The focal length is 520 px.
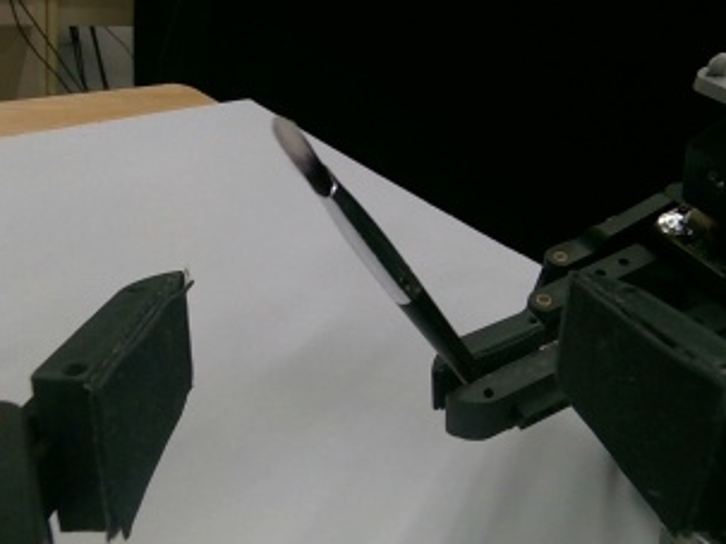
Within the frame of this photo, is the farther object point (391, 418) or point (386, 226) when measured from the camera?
point (386, 226)

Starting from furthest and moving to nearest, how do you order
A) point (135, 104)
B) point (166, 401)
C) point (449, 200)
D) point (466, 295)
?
1. point (449, 200)
2. point (135, 104)
3. point (466, 295)
4. point (166, 401)

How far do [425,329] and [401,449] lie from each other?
0.540 feet

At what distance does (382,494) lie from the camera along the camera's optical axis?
0.813 ft

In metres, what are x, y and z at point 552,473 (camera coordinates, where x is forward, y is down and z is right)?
(0.298, 0.112, 0.105)

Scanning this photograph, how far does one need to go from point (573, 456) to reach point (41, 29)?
1658mm

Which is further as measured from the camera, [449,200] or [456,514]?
[449,200]

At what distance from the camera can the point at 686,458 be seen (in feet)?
0.24

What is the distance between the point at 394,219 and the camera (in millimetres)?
483

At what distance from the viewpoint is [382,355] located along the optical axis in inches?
12.90

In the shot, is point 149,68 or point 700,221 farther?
point 149,68

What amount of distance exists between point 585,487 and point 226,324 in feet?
0.73

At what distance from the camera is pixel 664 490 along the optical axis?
0.08m

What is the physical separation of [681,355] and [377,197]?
44.5cm

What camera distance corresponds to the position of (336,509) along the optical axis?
0.23m

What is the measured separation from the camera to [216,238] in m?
0.37

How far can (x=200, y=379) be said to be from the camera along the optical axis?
26.3 cm

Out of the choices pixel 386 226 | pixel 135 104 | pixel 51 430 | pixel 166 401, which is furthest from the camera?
pixel 135 104

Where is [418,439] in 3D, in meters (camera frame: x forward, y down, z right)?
(0.284, 0.091, 0.029)

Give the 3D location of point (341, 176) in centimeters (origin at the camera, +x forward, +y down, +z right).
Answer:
(52.5, -9.7, -2.3)

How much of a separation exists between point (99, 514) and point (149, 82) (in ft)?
5.18

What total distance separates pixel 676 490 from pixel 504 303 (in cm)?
36.3

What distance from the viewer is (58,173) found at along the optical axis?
1.184 ft
